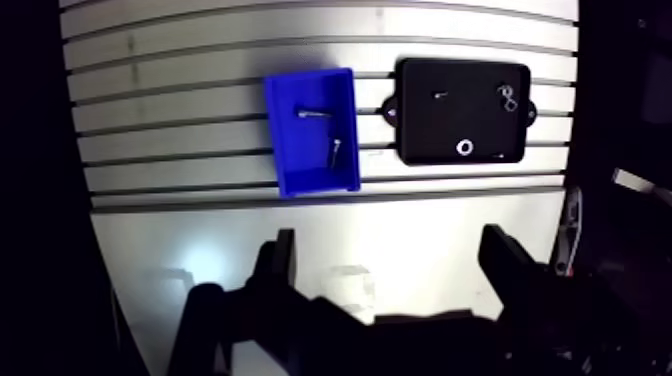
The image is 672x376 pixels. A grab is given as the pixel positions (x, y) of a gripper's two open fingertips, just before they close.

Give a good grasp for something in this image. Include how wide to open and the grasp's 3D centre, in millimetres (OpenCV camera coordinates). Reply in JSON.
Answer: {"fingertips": [[266, 140], [289, 137]], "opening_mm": 29, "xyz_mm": [-55, -67, 480]}

